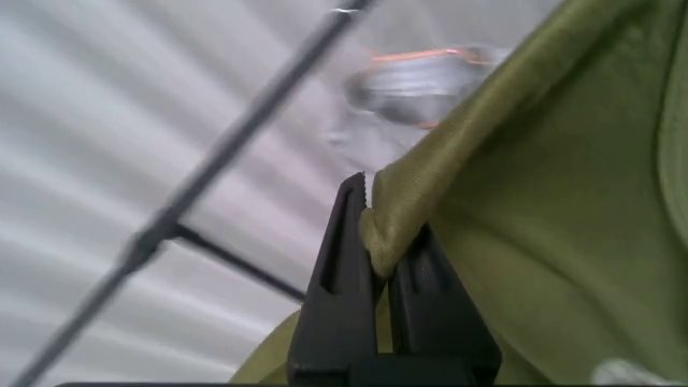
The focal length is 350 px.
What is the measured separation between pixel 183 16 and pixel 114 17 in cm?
14.5

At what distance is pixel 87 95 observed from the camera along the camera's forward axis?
814 millimetres

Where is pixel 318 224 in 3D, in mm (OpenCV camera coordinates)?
(-85, 105, 1260)

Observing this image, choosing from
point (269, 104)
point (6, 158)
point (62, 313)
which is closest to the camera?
point (269, 104)

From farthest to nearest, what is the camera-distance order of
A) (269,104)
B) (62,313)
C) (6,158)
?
(62,313), (6,158), (269,104)

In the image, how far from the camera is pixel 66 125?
82.3cm

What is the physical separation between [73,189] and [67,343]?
0.57 meters

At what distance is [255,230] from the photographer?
117.4cm

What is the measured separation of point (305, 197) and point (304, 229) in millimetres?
129

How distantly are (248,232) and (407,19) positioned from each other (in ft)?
2.75

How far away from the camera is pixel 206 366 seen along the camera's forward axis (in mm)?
1297

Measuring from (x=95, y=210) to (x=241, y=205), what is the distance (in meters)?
0.39

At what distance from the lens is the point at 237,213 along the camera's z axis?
1.12 metres

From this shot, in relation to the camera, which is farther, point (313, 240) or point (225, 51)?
point (313, 240)

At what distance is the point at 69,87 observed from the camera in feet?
2.61

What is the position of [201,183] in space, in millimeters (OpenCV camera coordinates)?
(-163, -14, 401)

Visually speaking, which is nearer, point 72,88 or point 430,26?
point 72,88

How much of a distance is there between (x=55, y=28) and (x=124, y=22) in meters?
0.14

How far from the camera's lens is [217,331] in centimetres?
126.4

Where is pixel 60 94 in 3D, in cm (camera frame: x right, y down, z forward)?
(-65.4, -23.5, 79.3)

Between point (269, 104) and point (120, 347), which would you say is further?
point (120, 347)

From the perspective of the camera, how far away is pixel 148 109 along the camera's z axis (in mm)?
877

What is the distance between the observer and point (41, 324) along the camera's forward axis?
0.97 meters
